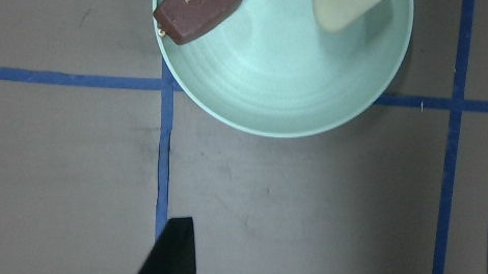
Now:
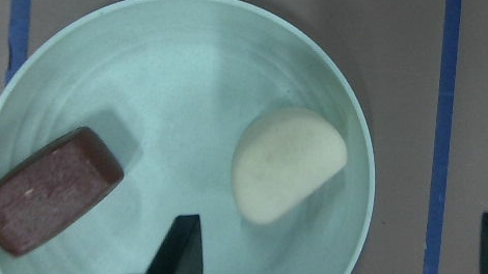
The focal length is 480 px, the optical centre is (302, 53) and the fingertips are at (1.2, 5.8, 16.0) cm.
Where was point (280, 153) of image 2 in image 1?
out of view
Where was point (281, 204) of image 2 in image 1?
[346, 17]
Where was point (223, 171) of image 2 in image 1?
[307, 6]
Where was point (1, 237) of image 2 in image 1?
[171, 27]
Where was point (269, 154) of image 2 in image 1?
out of view
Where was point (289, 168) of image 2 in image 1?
out of view
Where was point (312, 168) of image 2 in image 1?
out of view
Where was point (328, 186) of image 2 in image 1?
[380, 15]
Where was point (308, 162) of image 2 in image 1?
out of view
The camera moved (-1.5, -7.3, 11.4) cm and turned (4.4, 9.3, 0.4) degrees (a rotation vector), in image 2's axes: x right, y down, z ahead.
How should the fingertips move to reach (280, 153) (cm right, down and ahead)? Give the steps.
Same point in image 1: out of view, so can't triangulate
Depth: about 23.5 cm
Right of the camera = (x - centre x) * depth / focal length = (280 - 302) * 23.5 / 480 = -1.1 cm
Down from the camera = (y - centre y) * depth / focal length = (153 - 53) * 23.5 / 480 = 4.9 cm
From the fingertips = (right, down, depth) - fingertips = (-1.1, 4.9, 23.5) - (1.2, 5.8, 16.0) = (-2.3, -0.9, 7.5) cm
If I closed now, would that point be between the fingertips? no
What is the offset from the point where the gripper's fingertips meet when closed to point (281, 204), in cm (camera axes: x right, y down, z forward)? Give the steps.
Same point in image 1: (346, 17)
Lens distortion: small
Without the rotation = (346, 17) rotated by (-4.4, -9.3, -0.4) degrees = (268, 54)
Parallax in y = 54 - 204 = -150 px
Pixels from centre = 54 - 53 = 1 px
Depth = (focal length * move down - pixels from centre * move ahead) / parallax = (480 * (-7.3) - 1 * 11.4) / (-150) = (-3504 - 11.4) / (-150) = -3515.4 / (-150) = 23.4 cm
Right of the camera = (x - centre x) * depth / focal length = (281 - 302) * 23.4 / 480 = -1.0 cm
Down from the camera = (y - centre y) * depth / focal length = (204 - 53) * 23.4 / 480 = 7.4 cm
From the fingertips = (right, down, depth) - fingertips = (-1.0, 7.4, 23.4) - (1.2, 5.8, 16.0) = (-2.2, 1.6, 7.4) cm
If I closed now, would that point be between the fingertips? no
